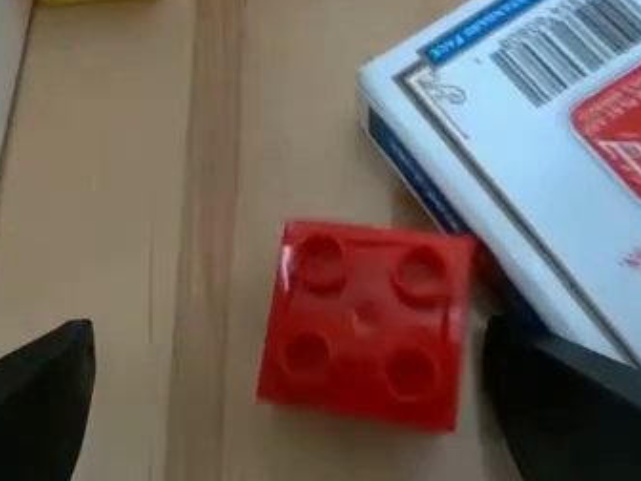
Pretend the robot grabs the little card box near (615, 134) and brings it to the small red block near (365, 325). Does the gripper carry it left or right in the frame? left
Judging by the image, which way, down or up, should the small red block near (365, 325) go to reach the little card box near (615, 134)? up
